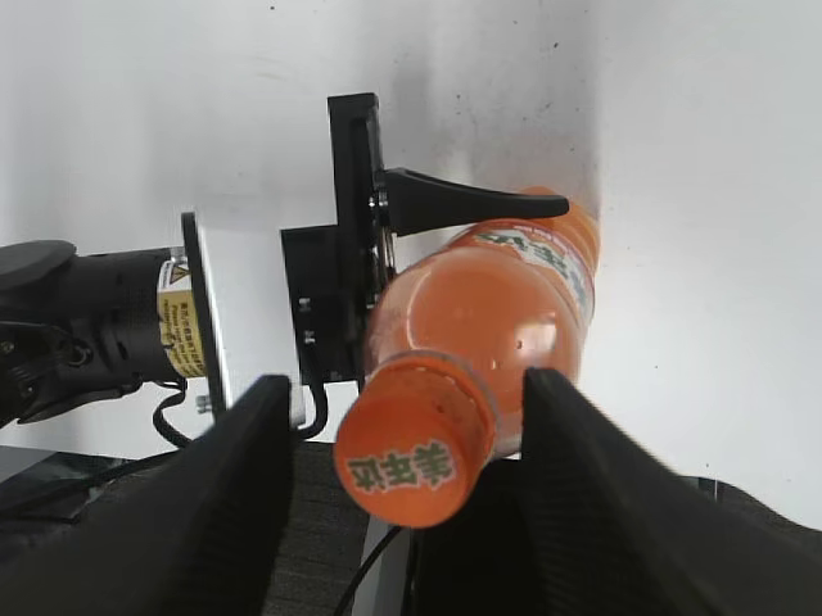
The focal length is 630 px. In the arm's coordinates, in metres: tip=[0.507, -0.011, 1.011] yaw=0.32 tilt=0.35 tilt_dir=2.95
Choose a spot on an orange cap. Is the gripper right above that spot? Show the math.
Orange cap: at (415, 436)
Going straight down, the gripper lands at: (417, 403)
Error right in the picture: about 0.000 m
Error up in the picture: about -0.006 m
Picture right, in the arm's axes = (cos(yaw), sin(yaw)) = (cos(0.32), sin(0.32)) = (0.949, 0.315)
Picture up, in the arm's axes = (-sin(yaw), cos(yaw)) = (-0.315, 0.949)
Move = error right * picture right + error up * picture up = 0.000 * (0.949, 0.315) + (-0.006) * (-0.315, 0.949) = (0.002, -0.006) m
New position = tip + move = (0.507, -0.011) + (0.002, -0.006) = (0.509, -0.017) m
Distance to move = sqrt(0.002^2 + (-0.006)^2) = 0.006 m
Lined up (within 0.02 m)? 0.006 < 0.02, so yes
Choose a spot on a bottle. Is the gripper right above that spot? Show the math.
Bottle: at (495, 307)
Going straight down, the gripper lands at: (417, 403)
Error right in the picture: about 0.009 m
Error up in the picture: about 0.010 m
Picture right, in the arm's axes = (cos(yaw), sin(yaw)) = (cos(0.32), sin(0.32)) = (0.949, 0.315)
Picture up, in the arm's axes = (-sin(yaw), cos(yaw)) = (-0.315, 0.949)
Move = error right * picture right + error up * picture up = 0.009 * (0.949, 0.315) + 0.010 * (-0.315, 0.949) = (0.005, 0.012) m
New position = tip + move = (0.507, -0.011) + (0.005, 0.012) = (0.512, 0.001) m
Distance to move = sqrt(0.005^2 + 0.012^2) = 0.013 m
Lined up (within 0.02 m)? 0.013 < 0.02, so yes
